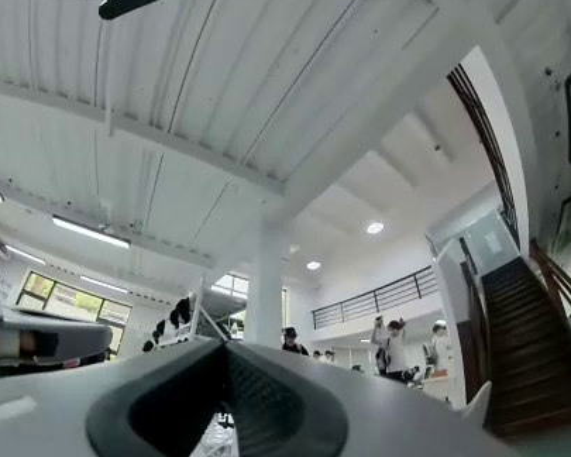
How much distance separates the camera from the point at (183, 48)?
1.067 m

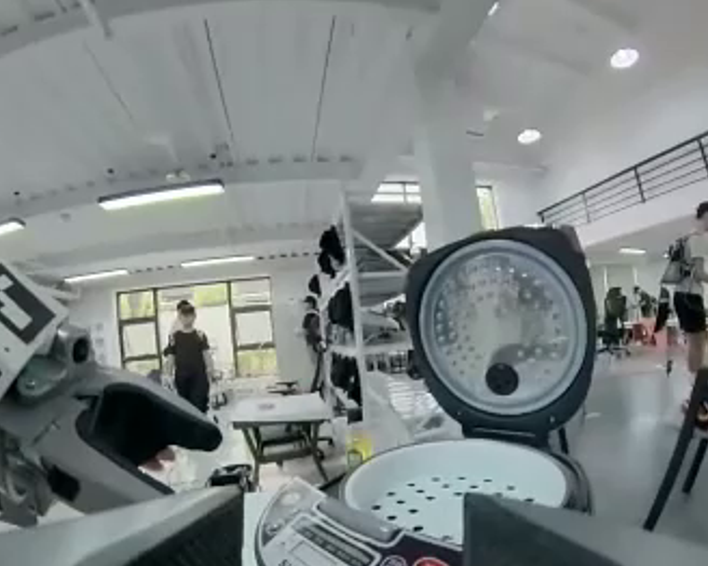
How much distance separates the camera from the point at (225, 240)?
4.601 m

